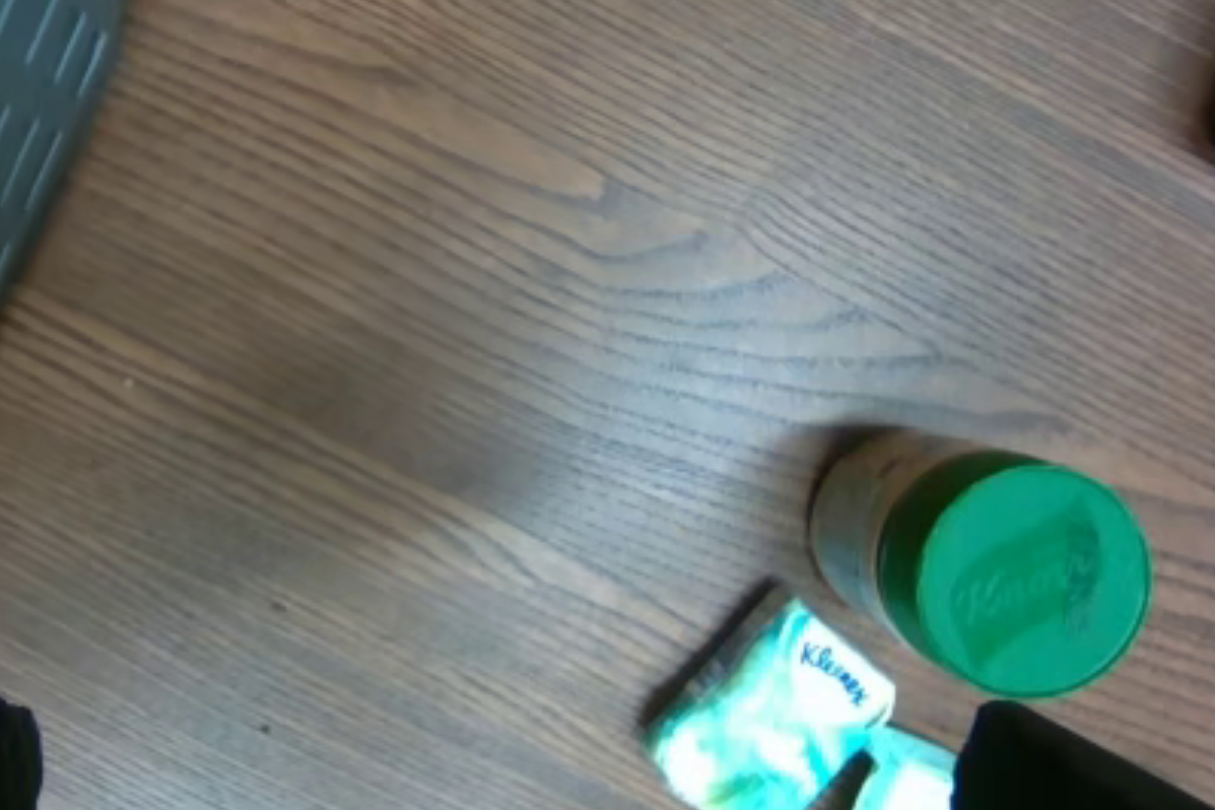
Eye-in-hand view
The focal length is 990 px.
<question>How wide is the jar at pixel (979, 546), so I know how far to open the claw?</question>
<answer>6.1 centimeters</answer>
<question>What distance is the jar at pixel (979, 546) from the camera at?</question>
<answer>26.5 centimeters</answer>
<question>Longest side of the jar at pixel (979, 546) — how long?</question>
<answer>9.9 centimeters</answer>
